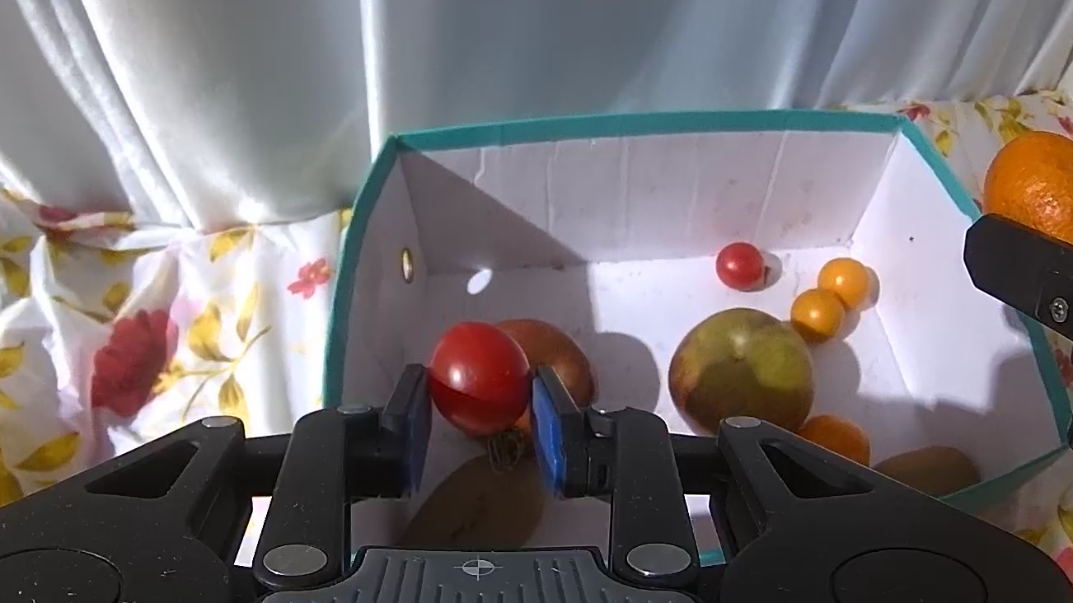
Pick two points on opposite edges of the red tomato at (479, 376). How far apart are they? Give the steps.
True span: about 2.8 cm
Endpoints: (479, 321), (479, 437)
Span in the image = 437 - 321 = 116 px
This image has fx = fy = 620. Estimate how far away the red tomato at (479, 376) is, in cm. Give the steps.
Distance from the camera = focal length * true span / span in the image = 620 * 2.8 / 116 = 15.0 cm
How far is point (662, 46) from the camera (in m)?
0.383
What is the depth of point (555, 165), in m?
0.312
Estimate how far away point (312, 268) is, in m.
0.385
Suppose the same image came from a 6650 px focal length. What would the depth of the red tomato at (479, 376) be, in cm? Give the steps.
Distance from the camera = focal length * true span / span in the image = 6650 * 2.8 / 116 = 160.5 cm
